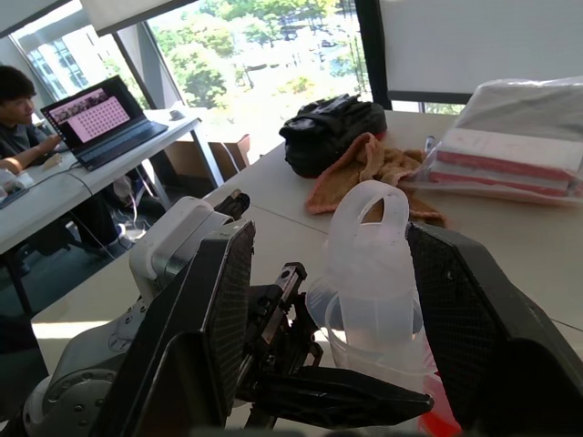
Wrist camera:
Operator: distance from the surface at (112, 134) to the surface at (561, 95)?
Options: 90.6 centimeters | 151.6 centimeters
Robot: 151.6 centimeters
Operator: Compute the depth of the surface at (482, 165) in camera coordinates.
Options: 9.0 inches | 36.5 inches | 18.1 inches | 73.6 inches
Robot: 18.1 inches
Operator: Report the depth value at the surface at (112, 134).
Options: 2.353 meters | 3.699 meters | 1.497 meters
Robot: 1.497 meters
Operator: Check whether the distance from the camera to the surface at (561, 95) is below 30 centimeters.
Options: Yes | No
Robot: No
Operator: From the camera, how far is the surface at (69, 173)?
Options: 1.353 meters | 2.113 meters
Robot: 1.353 meters
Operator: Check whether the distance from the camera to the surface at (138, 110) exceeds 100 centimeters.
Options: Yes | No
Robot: Yes
